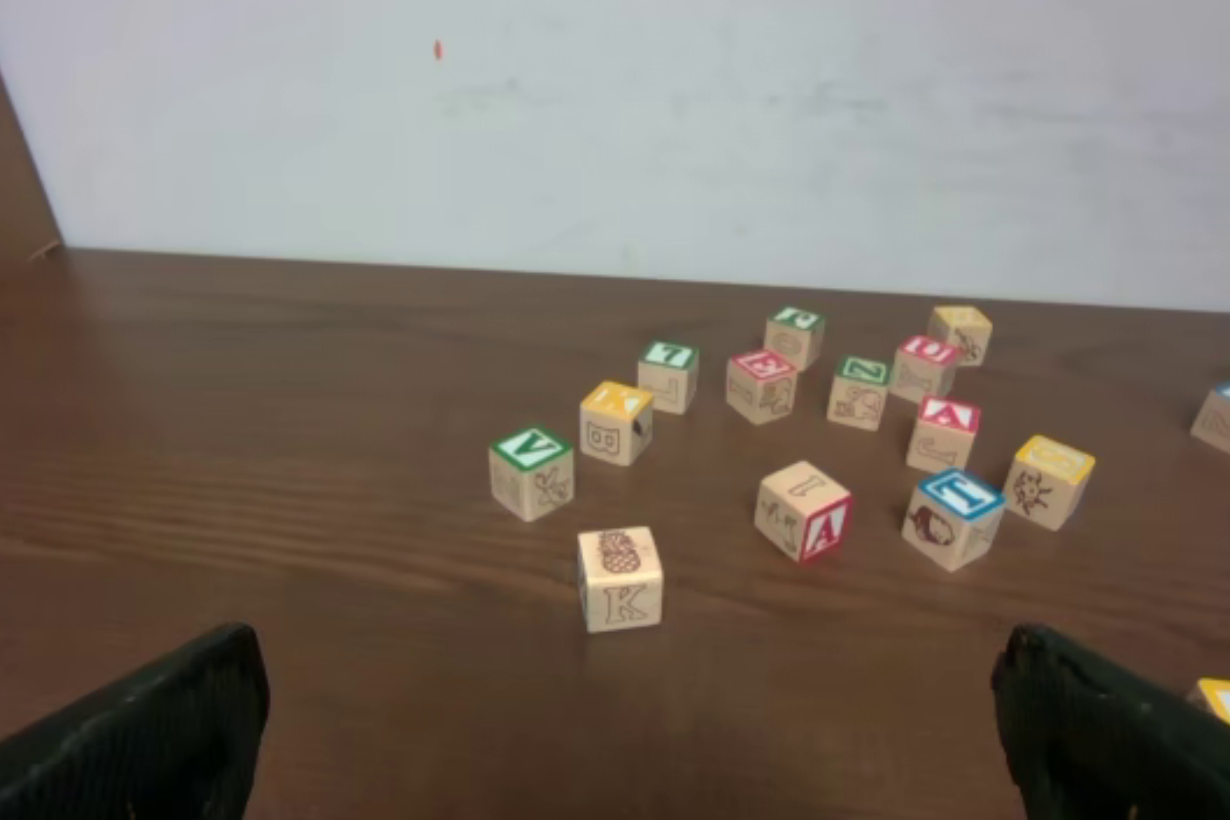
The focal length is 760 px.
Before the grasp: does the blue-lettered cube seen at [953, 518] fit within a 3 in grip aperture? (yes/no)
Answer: Yes.
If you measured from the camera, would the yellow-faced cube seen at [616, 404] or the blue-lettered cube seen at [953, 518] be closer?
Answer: The blue-lettered cube.
